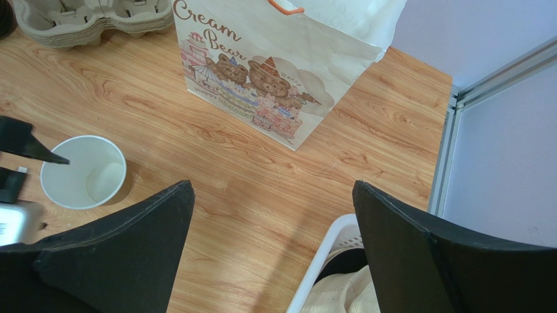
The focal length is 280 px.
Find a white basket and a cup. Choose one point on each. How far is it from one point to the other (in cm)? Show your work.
White basket: pixel (343, 237), depth ≈ 37.6 cm
Cup: pixel (82, 184), depth ≈ 38.3 cm
Difference in the image plane ≈ 36.4 cm
Depth difference = 38.3 - 37.6 = 0.7 cm
Straight-line distance = sqrt(difference in the image plane^2 + depth difference^2) = sqrt(36.4^2 + 0.7^2) = 36.4 cm
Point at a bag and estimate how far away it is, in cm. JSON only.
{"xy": [277, 57], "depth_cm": 28.7}
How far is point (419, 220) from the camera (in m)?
0.090
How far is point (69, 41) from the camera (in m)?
0.404
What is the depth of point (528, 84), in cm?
49.7
